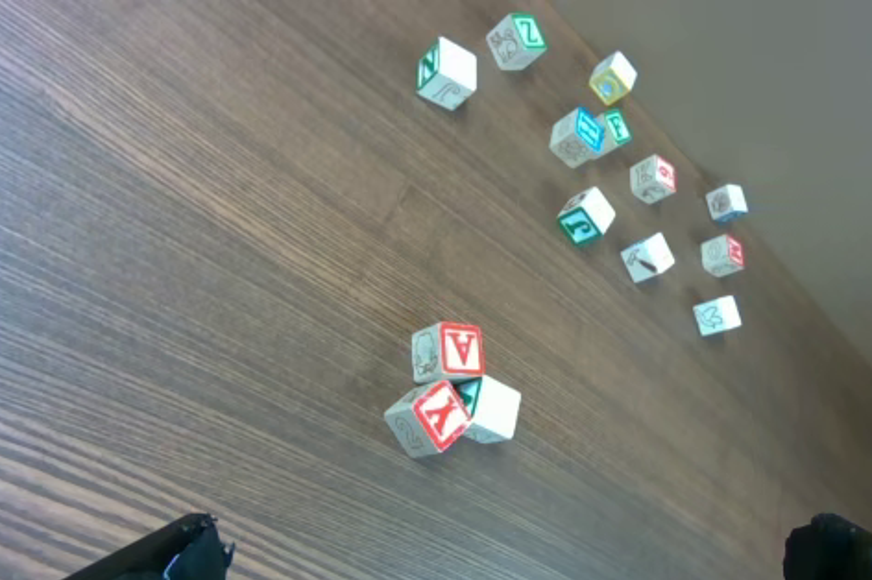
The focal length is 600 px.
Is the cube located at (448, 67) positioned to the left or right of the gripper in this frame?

left

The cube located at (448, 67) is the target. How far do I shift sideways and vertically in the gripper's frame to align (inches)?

1.8 to the left, then 2.2 up

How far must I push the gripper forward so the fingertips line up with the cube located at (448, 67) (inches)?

14.1

